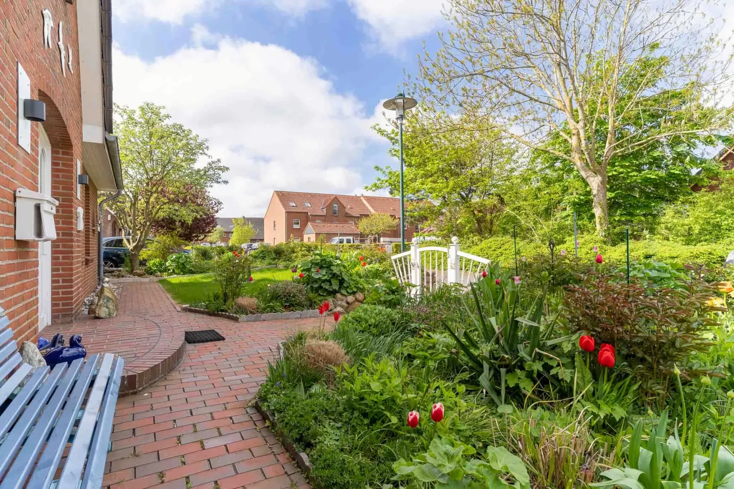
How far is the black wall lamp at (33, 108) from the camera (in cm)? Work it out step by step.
Opposite edges: (33, 99), (33, 121)
Physical size ≈ 17.2 cm
Apparent size = 121 - 99 = 22 px
Focal length ≈ 390 px
Depth = focal length · physical size / apparent size = 390 · 17.2 / 22 = 304.9 cm
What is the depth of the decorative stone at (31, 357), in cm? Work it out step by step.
Opposite edges: (23, 342), (37, 368)
Physical size ≈ 20.1 cm
Apparent size = √((37 - 23)² + (368 - 342)²) = 30 px
Depth = focal length · physical size / apparent size = 390 · 20.1 / 30 = 261.3 cm
